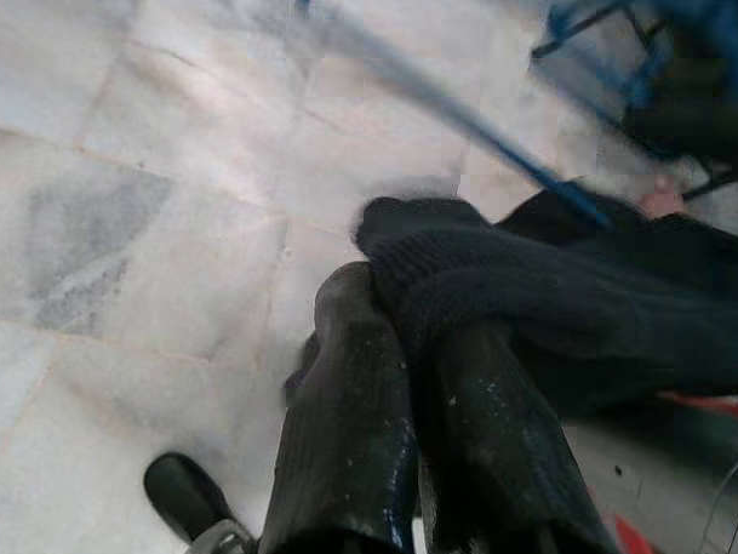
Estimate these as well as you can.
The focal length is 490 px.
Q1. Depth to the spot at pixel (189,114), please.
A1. Approx. 27.3 inches.

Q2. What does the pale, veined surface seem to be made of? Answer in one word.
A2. Marble

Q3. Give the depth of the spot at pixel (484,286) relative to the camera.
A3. Approx. 2.9 inches.

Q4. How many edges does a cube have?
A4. 12 edges

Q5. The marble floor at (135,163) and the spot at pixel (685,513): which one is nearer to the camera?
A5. The spot at pixel (685,513).

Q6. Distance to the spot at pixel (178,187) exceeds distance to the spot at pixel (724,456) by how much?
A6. Approx. 17.2 inches.

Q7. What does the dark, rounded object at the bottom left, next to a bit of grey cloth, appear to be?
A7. It appears to be the toe of a black shoe.

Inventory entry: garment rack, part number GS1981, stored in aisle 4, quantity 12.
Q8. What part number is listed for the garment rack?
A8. GS1981

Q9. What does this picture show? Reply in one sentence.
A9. Two black gripper fingers are at a piece of dark ribbed fabric above a pale marble floor, with a blurred blue rod behind it.

